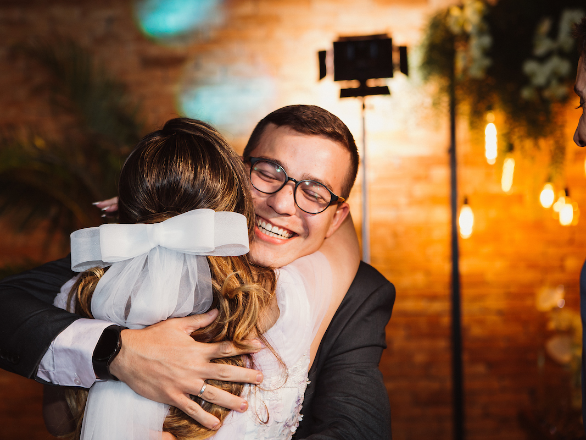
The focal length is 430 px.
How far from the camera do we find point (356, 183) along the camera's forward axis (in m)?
3.32

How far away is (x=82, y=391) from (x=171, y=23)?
3027 millimetres

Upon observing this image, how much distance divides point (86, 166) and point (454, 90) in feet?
8.57

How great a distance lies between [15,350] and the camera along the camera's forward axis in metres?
1.01

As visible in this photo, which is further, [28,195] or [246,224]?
[28,195]

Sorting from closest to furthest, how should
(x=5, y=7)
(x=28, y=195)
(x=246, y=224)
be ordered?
1. (x=246, y=224)
2. (x=28, y=195)
3. (x=5, y=7)

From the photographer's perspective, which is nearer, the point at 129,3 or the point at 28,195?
the point at 28,195

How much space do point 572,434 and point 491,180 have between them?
5.74 feet

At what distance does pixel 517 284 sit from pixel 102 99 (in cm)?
331

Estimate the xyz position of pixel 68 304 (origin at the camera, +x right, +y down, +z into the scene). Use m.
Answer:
(-0.57, 0.22, 1.09)

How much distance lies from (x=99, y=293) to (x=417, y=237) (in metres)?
2.77

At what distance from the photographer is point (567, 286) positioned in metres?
3.33

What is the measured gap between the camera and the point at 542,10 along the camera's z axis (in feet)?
8.97

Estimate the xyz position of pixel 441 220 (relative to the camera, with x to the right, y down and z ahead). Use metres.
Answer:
(1.14, 0.01, 3.30)

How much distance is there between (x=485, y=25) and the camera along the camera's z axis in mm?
2872

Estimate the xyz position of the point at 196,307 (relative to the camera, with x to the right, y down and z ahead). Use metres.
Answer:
(-0.22, 0.20, 0.96)

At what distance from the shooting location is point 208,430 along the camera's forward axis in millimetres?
952

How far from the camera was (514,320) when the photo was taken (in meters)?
3.34

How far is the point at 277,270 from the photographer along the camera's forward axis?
1132 mm

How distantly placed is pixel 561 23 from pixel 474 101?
654 millimetres

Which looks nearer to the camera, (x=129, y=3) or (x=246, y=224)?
(x=246, y=224)

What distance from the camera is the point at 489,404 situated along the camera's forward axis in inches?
132

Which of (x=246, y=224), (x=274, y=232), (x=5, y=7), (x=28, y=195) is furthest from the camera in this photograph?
(x=5, y=7)
